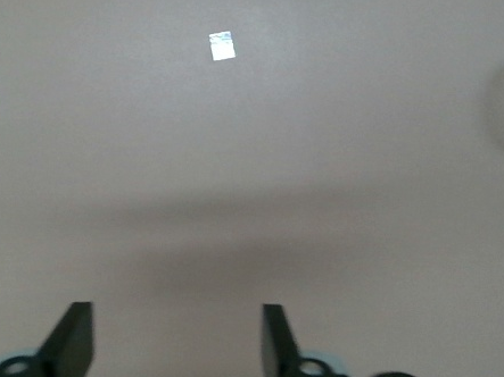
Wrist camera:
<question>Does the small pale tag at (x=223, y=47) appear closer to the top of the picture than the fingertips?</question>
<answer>Yes.</answer>
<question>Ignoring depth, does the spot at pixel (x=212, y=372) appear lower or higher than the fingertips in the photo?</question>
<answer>The spot at pixel (x=212, y=372) is lower in the photo.</answer>
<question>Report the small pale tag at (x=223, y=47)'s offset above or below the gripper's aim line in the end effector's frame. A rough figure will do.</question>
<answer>It's 16 cm up.</answer>
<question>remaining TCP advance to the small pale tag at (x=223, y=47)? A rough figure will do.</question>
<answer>36 cm or so.</answer>
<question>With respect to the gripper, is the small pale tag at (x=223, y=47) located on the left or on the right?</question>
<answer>Should be right.</answer>
